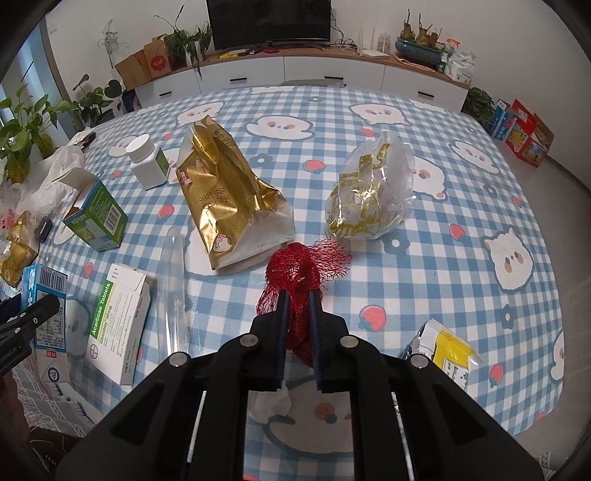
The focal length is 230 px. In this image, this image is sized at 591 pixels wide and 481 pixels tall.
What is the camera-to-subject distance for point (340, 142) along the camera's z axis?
0.295m

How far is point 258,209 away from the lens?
0.517 feet

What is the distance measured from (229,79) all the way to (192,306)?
143.3 centimetres

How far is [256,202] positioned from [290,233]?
45 millimetres

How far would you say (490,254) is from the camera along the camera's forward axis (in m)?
0.203

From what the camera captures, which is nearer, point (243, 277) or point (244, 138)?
point (243, 277)

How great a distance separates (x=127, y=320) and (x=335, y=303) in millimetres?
189

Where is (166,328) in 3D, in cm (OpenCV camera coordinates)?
(-12.5, 8.0, 17.3)

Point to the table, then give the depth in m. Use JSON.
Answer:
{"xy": [425, 259], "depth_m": 0.203}

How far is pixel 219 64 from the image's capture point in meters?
0.996

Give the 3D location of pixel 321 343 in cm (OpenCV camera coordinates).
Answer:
(0.7, 3.6, 7.5)

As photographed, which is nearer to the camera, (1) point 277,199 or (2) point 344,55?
(1) point 277,199

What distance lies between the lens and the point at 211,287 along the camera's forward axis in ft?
0.637

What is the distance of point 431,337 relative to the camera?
0.510 ft

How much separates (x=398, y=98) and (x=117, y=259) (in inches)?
22.37

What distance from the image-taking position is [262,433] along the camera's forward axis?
130mm

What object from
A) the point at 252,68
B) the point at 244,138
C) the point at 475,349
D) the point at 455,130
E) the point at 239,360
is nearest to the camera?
the point at 239,360

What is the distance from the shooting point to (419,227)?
22.3cm

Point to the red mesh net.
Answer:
(299,274)
